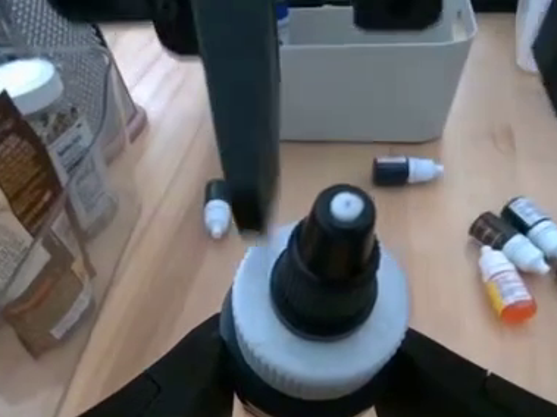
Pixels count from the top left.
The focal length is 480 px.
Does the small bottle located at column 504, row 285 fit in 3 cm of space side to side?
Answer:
Yes.
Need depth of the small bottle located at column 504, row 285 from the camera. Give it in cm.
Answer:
25.0
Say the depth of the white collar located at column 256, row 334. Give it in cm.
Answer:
7.9
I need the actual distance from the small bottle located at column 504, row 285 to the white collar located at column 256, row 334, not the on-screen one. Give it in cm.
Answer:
21.4
